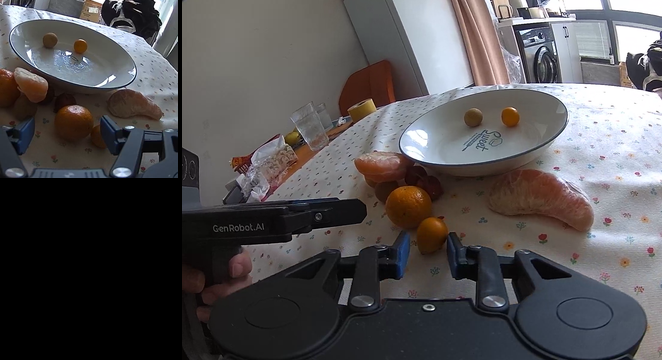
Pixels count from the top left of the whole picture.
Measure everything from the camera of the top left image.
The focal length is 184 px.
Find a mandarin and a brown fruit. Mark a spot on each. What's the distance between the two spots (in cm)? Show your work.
Mandarin: pixel (73, 122), depth: about 17.1 cm
Brown fruit: pixel (25, 107), depth: about 18.5 cm
Difference across the image: about 5.1 cm
Depth difference = 18.5 - 17.1 = 1.4 cm
Total distance = sqrt(difference across the image^2 + depth difference^2) = sqrt(5.1^2 + 1.4^2) = 5.3 cm
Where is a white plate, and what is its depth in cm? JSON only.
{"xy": [95, 74], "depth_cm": 29.9}
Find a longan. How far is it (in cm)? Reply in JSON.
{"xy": [49, 40], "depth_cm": 32.0}
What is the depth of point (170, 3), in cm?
130.8
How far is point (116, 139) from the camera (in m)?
0.10
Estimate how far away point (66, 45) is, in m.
0.35
